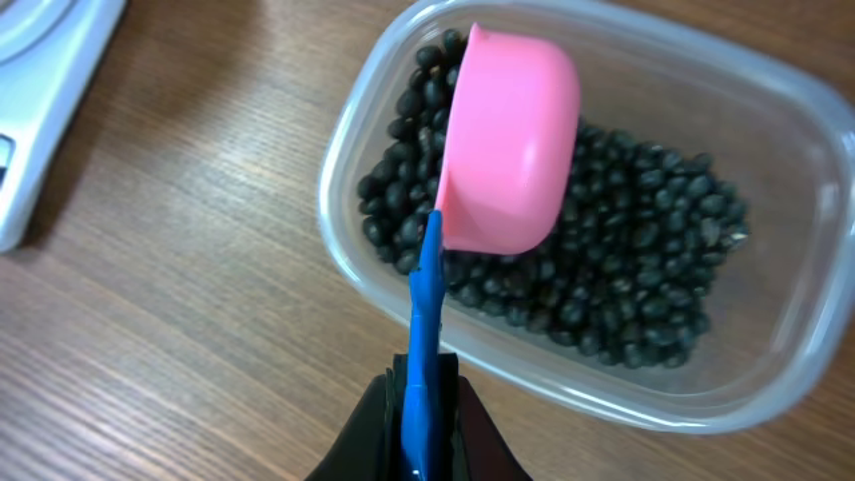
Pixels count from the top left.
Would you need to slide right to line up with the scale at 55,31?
no
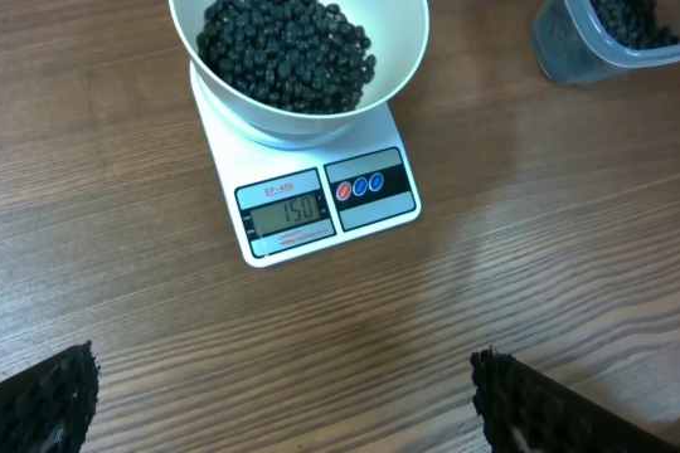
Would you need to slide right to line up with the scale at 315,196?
yes
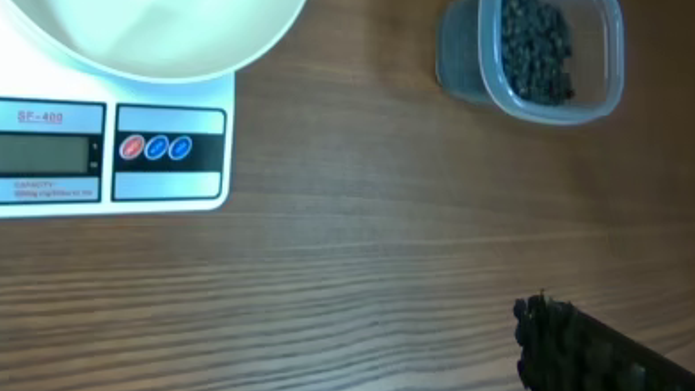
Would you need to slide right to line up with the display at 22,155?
no
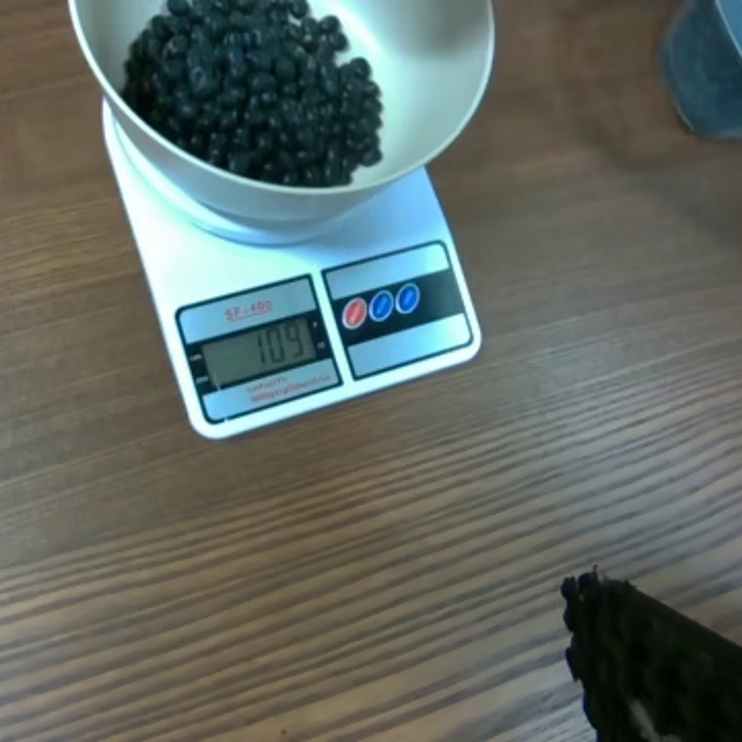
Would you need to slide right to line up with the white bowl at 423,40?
yes
